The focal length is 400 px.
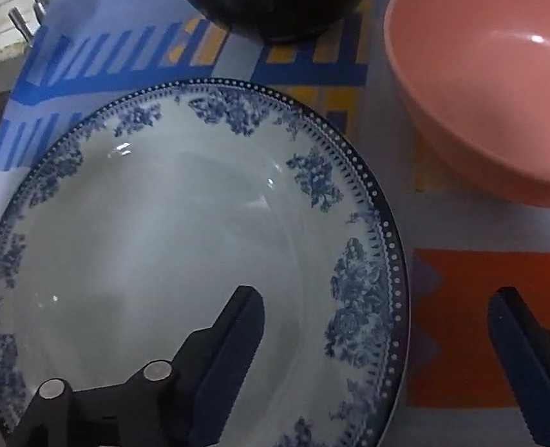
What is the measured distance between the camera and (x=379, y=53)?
0.181m

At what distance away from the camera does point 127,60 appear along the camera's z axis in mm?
229

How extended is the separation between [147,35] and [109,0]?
0.261ft

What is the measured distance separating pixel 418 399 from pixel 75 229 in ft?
0.560

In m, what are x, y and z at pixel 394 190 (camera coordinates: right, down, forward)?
(0.047, -0.013, 0.150)

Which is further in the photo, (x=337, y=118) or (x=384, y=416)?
(x=337, y=118)

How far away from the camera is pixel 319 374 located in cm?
12.2

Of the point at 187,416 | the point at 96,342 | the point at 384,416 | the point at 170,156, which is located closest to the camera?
the point at 187,416

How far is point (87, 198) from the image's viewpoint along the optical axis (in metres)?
0.188

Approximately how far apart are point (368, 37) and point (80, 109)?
178 mm

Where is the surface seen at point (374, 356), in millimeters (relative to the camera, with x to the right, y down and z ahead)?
(29, 42, 116)

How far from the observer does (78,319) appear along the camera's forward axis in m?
0.163

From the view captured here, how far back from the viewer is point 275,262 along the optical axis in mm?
150

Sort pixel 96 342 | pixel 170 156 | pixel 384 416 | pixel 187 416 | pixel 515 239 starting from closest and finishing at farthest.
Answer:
pixel 187 416, pixel 384 416, pixel 515 239, pixel 96 342, pixel 170 156

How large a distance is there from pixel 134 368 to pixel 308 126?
0.400ft

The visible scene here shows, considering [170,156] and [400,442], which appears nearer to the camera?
[400,442]

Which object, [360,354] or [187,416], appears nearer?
[187,416]

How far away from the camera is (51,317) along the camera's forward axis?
0.168 metres

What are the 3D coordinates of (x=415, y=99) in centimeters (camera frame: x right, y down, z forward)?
(3.9, -3.5, 10.4)

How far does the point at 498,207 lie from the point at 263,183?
95mm

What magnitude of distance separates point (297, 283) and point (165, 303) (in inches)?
2.17

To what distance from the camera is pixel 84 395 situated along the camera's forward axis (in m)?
0.078

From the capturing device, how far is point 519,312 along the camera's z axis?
0.082 m
